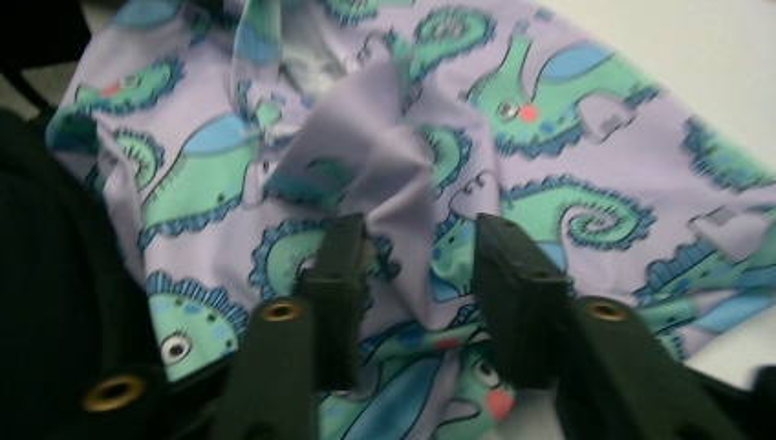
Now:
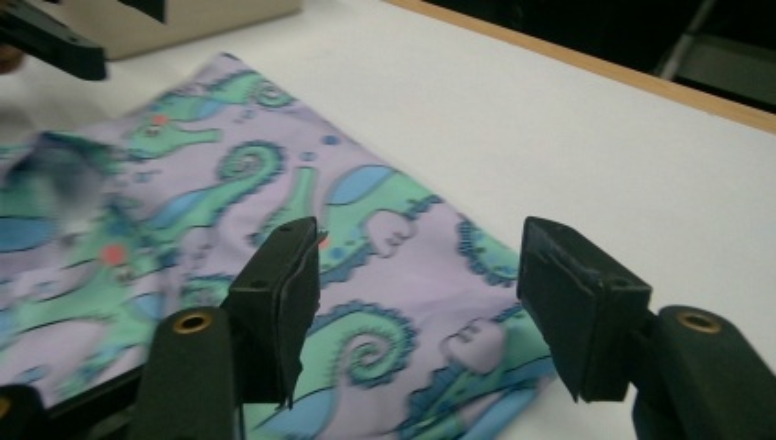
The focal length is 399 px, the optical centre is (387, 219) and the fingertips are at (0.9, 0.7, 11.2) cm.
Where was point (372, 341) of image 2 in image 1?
[590, 213]
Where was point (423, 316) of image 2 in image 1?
[649, 199]
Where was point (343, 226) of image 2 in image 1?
[554, 103]
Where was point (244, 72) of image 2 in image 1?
out of view
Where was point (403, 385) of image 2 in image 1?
[641, 254]
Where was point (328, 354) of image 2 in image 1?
[547, 217]
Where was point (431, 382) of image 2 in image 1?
[675, 256]
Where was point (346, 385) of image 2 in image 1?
[572, 246]
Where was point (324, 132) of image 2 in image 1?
[535, 6]
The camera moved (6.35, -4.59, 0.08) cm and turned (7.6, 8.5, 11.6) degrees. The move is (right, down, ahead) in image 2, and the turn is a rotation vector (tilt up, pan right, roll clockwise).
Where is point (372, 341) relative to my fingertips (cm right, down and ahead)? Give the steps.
In image 1: (590, 213)
Lens distortion: small
Without the rotation = (590, 213) rotated by (-7.6, -8.5, -11.6) degrees = (521, 232)
Parallax in x = 521 - 372 = 149 px
Pixels from centre = 521 - 387 = 134 px
Depth = (focal length × move right - pixels from centre × move ahead) / parallax = (399 × 6.35 - 134 × 0.08) / 149 = (2533.65 - 10.72) / 149 = 2522.93 / 149 = 16.9 cm
Right of the camera = (x - centre x) × depth / focal length = (372 - 387) × 16.9 / 399 = -0.6 cm
Down from the camera = (y - centre y) × depth / focal length = (341 - 219) × 16.9 / 399 = 5.2 cm
From the fingertips = (right, down, depth) - fingertips = (-0.6, 5.2, 16.9) - (0.9, 0.7, 11.2) = (-1.5, 4.5, 5.7) cm
Is that point where the fingertips would close? no
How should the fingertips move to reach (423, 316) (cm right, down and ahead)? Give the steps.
In image 1: (649, 199)
Lens distortion: small
Without the rotation = (649, 199) rotated by (-7.6, -8.5, -11.6) degrees = (567, 209)
Parallax in x = 567 - 423 = 144 px
Pixels from centre = 567 - 387 = 180 px
Depth = (focal length × move right - pixels from centre × move ahead) / parallax = (399 × 6.35 - 180 × 0.08) / 144 = (2533.65 - 14.4) / 144 = 2519.25 / 144 = 17.5 cm
Right of the camera = (x - centre x) × depth / focal length = (423 - 387) × 17.5 / 399 = 1.6 cm
Down from the camera = (y - centre y) × depth / focal length = (316 - 219) × 17.5 / 399 = 4.3 cm
From the fingertips = (right, down, depth) - fingertips = (1.6, 4.3, 17.5) - (0.9, 0.7, 11.2) = (0.7, 3.6, 6.3) cm
Is that point where the fingertips would close? no
